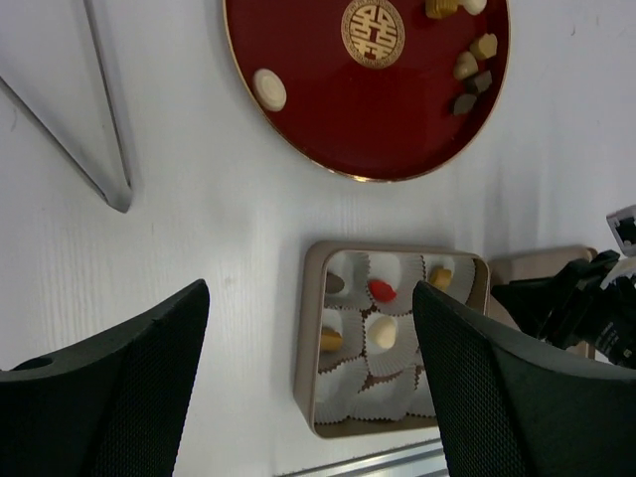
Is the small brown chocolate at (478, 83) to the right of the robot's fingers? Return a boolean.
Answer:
true
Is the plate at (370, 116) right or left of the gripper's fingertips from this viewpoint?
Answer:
right
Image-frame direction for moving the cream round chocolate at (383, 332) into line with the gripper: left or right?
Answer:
left
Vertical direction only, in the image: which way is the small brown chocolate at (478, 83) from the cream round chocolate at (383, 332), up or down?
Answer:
up
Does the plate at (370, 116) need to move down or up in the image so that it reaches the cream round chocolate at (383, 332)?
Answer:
down
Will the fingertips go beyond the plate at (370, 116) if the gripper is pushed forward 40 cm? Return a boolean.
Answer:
true
